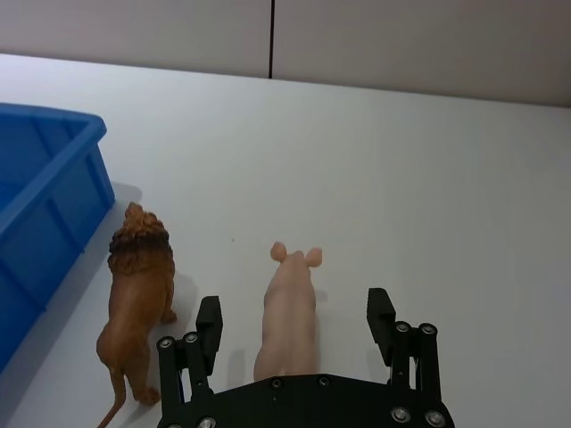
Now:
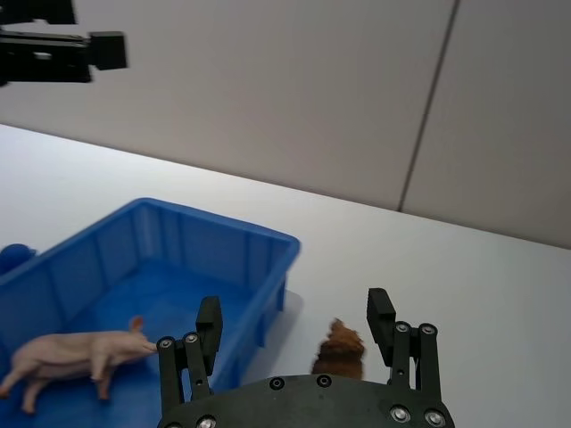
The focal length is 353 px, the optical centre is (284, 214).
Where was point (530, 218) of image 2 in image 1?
[404, 67]
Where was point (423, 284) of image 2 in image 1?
[285, 153]
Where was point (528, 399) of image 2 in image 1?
[377, 248]
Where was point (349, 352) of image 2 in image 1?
[135, 239]
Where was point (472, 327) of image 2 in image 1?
[332, 189]
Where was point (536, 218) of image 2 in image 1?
[410, 66]
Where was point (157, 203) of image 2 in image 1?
out of view
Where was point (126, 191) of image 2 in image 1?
out of view
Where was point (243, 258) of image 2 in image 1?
[45, 153]
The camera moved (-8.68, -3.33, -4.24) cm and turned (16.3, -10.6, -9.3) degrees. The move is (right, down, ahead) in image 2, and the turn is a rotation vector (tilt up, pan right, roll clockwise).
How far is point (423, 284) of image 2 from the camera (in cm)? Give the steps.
Match in image 1: (285, 153)
Lens distortion: small
With the camera's turn undone = (285, 153) rotated by (-16.3, 10.6, 9.3) degrees = (353, 260)
Parallax in x = 353 - 423 = -70 px
Pixels from centre = 353 - 284 = 69 px
Depth = (focal length · move right - pixels from centre · move ahead) / parallax = (353 · (-8.68) - 69 · (-4.24)) / (-70) = (-3064.04 - (-292.56)) / (-70) = -2771.48 / (-70) = 39.6 cm
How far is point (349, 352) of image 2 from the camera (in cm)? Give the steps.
Match in image 1: (135, 239)
Lens distortion: small
With the camera's turn undone = (135, 239) rotated by (-16.3, 10.6, 9.3) degrees = (192, 320)
Parallax in x = 192 - 349 = -157 px
Pixels from centre = 192 - 284 = -92 px
Depth = (focal length · move right - pixels from centre · move ahead) / parallax = (353 · (-8.68) - (-92) · (-4.24)) / (-157) = (-3064.04 - 390.08) / (-157) = -3454.12 / (-157) = 22.0 cm
